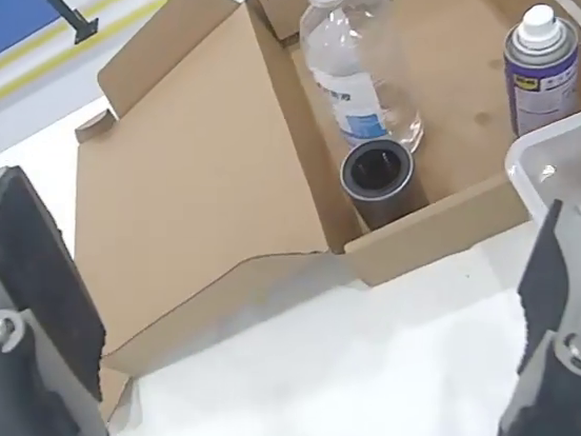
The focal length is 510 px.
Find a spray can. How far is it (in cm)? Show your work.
Pixel: (541, 50)
Edges: (505, 70), (577, 70)
Size in pixels = 577 - 505 = 72 px
Actual size ≈ 4.3 cm
Distance = focal length * actual size / size in pixels = 510 * 4.3 / 72 = 30.5 cm
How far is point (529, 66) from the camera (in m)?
0.308
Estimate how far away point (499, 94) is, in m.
0.416
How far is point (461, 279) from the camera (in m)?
0.352
